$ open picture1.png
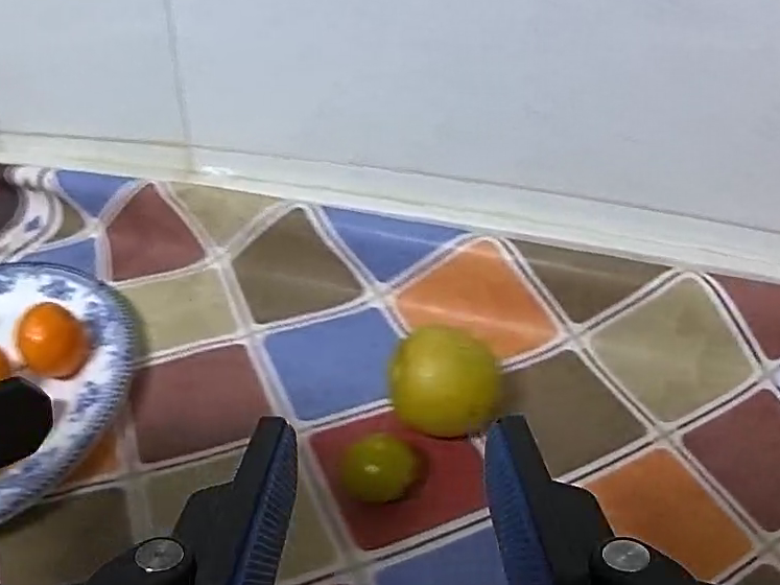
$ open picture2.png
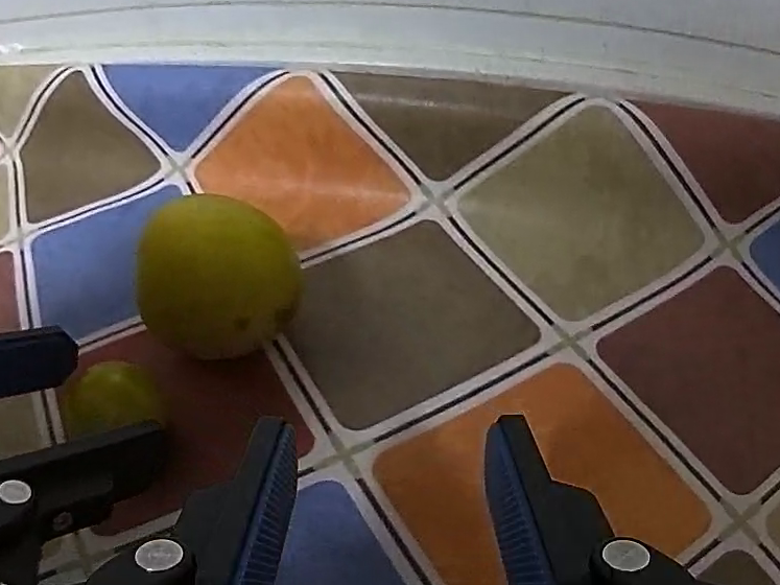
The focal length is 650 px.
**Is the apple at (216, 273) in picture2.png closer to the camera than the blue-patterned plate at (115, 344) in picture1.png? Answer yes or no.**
Yes

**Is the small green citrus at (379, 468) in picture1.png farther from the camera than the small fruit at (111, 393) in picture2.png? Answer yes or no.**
Yes

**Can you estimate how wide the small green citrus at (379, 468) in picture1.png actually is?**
3.4 centimetres

